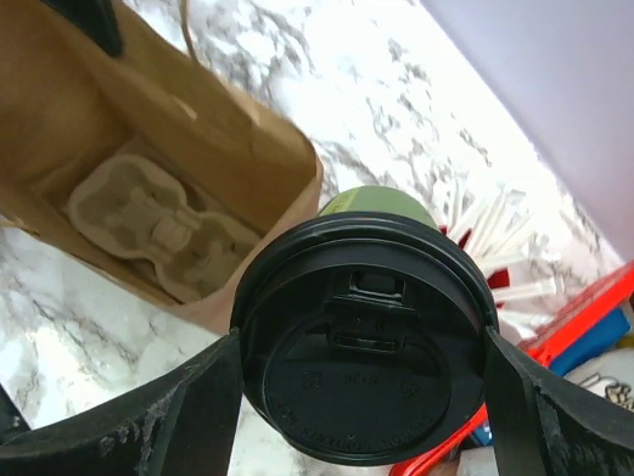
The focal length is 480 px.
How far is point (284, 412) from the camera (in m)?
0.15
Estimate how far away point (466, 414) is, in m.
0.15
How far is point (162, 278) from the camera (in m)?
0.51
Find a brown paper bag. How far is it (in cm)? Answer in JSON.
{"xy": [71, 102], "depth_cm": 43.7}
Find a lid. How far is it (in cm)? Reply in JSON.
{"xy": [363, 312], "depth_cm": 13.2}
